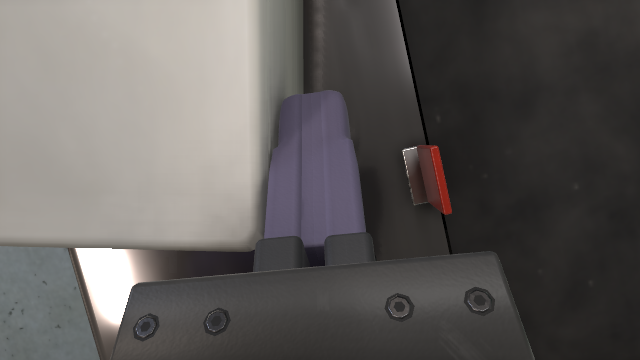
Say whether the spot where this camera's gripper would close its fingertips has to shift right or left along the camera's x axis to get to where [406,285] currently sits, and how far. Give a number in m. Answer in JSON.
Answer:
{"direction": "right", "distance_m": 0.016}

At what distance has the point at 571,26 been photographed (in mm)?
205

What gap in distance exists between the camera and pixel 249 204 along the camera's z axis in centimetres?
10.3

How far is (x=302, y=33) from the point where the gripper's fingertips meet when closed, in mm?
100

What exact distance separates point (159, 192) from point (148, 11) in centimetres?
4.7

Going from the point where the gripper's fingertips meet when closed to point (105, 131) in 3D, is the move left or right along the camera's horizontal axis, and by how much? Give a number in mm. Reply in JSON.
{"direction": "left", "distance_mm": 56}

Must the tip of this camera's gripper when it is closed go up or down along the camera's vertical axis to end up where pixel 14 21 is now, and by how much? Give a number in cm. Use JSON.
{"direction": "up", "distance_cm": 2.0}

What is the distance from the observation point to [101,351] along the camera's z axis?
243 mm

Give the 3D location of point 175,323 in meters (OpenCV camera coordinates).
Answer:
(-0.025, 0.025, 0.069)

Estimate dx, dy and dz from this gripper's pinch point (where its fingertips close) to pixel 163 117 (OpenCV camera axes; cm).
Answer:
(-4.0, 0.6, -2.5)

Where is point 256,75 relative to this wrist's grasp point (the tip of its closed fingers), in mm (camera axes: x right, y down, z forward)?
(-15, -4, -29)

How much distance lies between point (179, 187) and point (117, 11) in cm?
4.8

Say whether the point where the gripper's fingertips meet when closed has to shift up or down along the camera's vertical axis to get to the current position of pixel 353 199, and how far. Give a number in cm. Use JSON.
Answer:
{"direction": "down", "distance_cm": 2.7}

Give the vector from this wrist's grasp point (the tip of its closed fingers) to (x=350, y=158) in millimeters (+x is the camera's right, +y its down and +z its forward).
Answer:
(9, 17, -27)

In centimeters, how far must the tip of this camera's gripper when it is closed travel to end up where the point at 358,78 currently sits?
9.5

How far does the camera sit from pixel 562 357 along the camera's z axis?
22.4cm

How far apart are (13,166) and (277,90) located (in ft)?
0.251

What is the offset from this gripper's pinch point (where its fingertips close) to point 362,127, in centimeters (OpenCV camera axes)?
(2.5, -0.7, 8.8)

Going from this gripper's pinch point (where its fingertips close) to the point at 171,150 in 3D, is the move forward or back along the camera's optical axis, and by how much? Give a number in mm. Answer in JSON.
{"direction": "back", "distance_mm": 25}

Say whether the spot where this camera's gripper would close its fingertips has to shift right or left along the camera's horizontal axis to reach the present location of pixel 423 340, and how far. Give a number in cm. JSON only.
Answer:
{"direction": "right", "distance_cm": 1.8}
